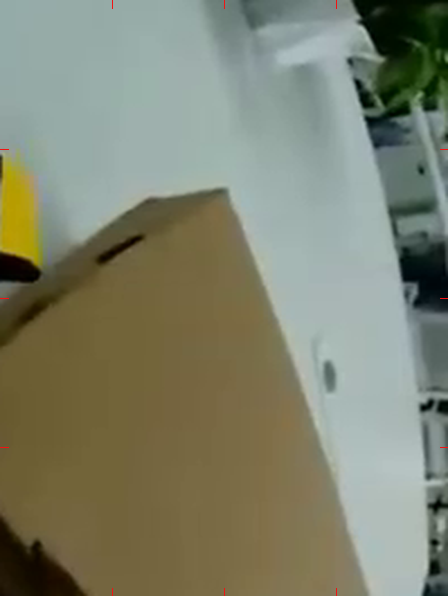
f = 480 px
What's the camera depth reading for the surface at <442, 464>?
I'd estimate 233 cm.
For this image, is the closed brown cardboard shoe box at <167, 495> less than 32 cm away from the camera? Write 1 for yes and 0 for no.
1
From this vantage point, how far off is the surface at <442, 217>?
Roughly 292 cm.
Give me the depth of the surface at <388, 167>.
Depth: 295 cm.
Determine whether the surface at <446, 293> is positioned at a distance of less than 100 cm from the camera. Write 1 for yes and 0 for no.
0
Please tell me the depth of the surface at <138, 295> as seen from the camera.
Estimated at 15 cm.
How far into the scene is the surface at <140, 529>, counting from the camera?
The surface at <140, 529> sits about 13 cm away.
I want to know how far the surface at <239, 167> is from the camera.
Its depth is about 44 cm.
